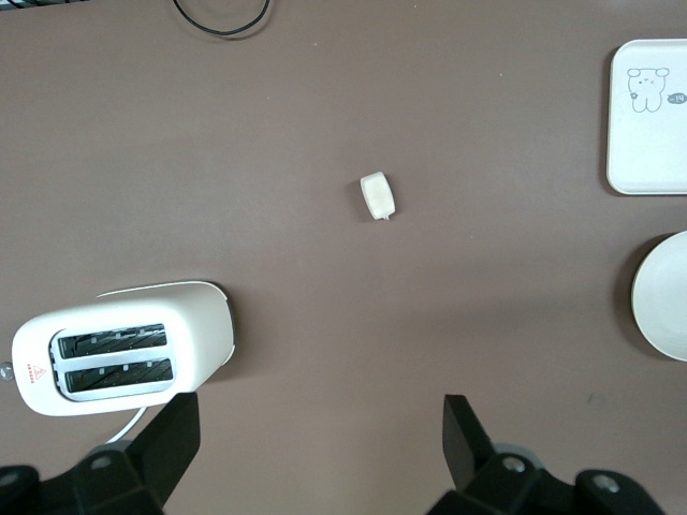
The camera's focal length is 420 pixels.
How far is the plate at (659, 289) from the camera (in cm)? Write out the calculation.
Real size: about 15.8 cm
Edges: (659, 244), (659, 350)
Size in the image = 350 - 244 = 106 px
Depth = focal length * real size / size in the image = 420 * 15.8 / 106 = 62.6 cm
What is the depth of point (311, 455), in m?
0.65
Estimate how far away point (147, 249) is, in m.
0.63
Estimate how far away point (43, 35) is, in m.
0.61
